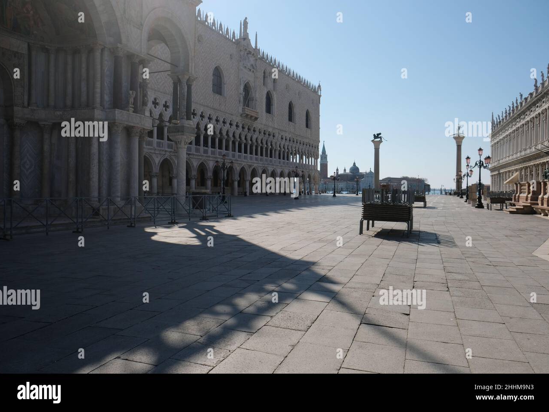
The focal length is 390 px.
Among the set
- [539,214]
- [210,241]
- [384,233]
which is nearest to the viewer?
[210,241]

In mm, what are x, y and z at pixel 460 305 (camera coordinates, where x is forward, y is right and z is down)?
(4627, 2185, 1174)

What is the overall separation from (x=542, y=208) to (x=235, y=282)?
60.4 feet

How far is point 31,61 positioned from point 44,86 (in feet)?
2.92

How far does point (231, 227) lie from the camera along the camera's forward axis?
1310 cm

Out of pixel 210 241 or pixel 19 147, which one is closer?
pixel 210 241

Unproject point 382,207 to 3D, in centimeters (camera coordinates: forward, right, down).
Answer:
(1113, 305, 3)

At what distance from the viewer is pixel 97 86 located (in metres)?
13.9

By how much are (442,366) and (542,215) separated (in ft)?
65.3

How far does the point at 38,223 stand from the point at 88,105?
15.1 ft

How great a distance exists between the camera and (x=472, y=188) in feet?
122

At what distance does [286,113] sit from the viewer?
63.2 m

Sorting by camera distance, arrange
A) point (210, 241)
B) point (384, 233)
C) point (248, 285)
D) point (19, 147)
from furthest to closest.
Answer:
point (19, 147), point (384, 233), point (210, 241), point (248, 285)

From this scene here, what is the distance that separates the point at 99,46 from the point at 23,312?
1232 cm

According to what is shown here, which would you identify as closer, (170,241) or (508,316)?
(508,316)

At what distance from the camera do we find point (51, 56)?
1429cm

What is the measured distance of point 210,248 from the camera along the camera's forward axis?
341 inches

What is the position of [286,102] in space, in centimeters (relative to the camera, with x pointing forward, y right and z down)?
(6324, 200, -1658)

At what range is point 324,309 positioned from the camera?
4428 millimetres

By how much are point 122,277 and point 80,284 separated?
61cm

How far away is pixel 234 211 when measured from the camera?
852 inches

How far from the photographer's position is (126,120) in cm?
1441

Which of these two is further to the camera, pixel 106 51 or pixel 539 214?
pixel 539 214
